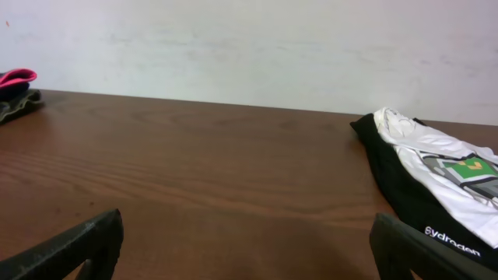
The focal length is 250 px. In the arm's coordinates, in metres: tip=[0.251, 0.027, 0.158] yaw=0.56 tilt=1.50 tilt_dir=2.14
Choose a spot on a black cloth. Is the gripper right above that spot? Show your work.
Black cloth: pixel (419, 209)
Going straight down, the gripper lands: below the picture
Offset right in the picture ≈ 0.210 m
Offset up in the picture ≈ 0.167 m
Picture right, in the arm's axes = (cos(yaw), sin(yaw)) = (cos(0.56), sin(0.56)) = (0.847, 0.531)
Picture up, in the arm's axes = (-sin(yaw), cos(yaw)) = (-0.531, 0.847)
Move = offset right * picture right + offset up * picture up = 0.210 * (0.847, 0.531) + 0.167 * (-0.531, 0.847) = (0.089, 0.253) m
Goal = tip + move = (0.251, 0.027) + (0.089, 0.253) = (0.340, 0.280) m
Distance to move = sqrt(0.089^2 + 0.253^2) = 0.268 m
Lined up (within 0.02 m)? 0.268 >= 0.02, so no
